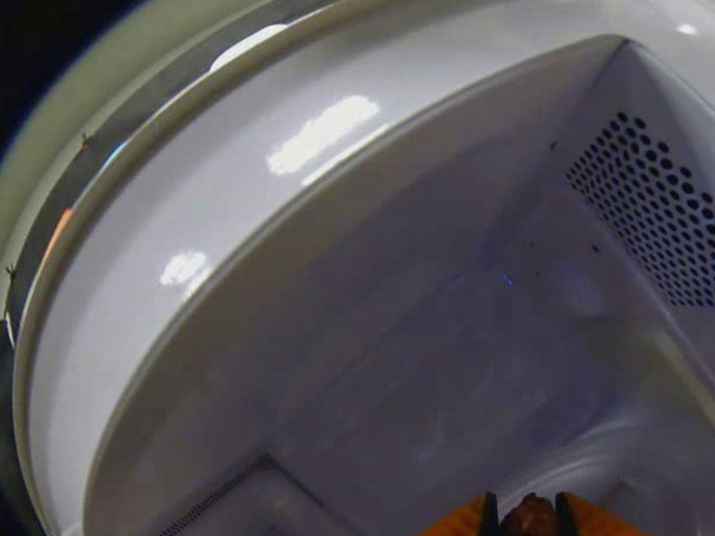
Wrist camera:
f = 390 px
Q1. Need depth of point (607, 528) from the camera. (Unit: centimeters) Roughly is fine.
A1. 7

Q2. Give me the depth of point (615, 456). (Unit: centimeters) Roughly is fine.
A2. 17

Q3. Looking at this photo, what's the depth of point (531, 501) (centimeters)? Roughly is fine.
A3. 10

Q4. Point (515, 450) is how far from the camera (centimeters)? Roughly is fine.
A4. 23

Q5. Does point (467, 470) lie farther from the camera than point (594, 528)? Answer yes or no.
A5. yes

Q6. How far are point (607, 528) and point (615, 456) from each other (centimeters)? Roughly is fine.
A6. 15

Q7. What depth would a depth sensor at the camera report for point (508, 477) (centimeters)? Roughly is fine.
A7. 23

